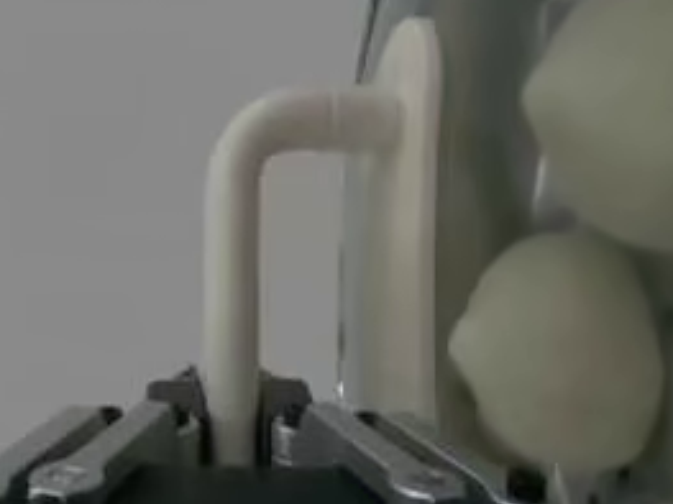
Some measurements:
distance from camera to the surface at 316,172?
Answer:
Approx. 53.7 cm
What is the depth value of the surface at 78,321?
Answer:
Approx. 50.5 cm
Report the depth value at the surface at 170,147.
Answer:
Approx. 51.2 cm
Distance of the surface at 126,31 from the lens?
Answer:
Approx. 49.9 cm
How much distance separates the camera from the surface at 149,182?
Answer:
Approx. 51.0 cm
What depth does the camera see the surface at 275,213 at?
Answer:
Approx. 54.1 cm
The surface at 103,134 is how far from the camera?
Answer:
Approx. 50.1 cm
